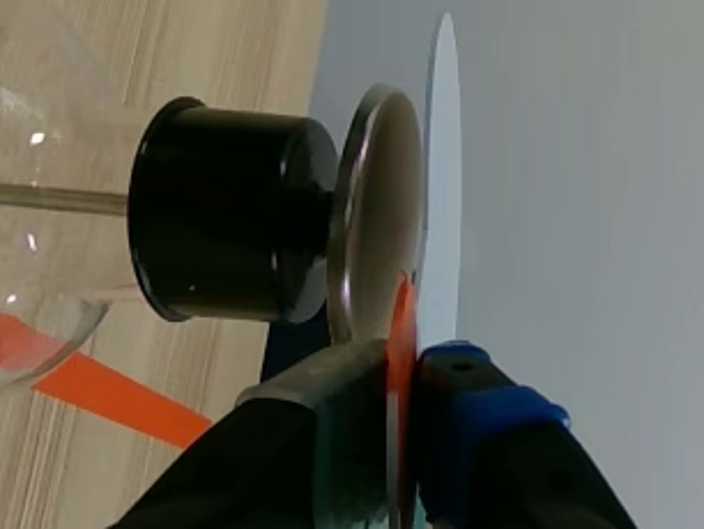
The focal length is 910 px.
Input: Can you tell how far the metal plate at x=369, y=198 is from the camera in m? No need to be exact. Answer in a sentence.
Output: It's about 0.15m away.
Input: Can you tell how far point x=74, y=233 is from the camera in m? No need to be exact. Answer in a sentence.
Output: It's about 0.16m away.
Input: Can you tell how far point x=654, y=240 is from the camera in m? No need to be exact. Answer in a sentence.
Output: It's about 0.72m away.
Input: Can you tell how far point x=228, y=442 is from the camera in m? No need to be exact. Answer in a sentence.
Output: It's about 0.09m away.
